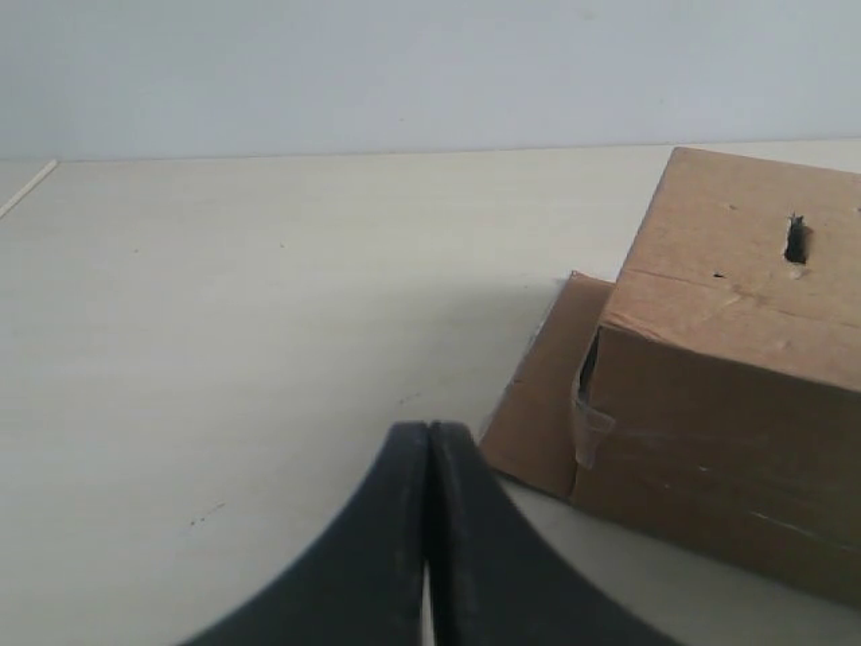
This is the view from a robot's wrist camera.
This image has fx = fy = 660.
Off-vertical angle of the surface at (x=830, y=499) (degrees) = 1
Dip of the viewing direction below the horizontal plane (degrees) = 38
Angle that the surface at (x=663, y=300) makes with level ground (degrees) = 1
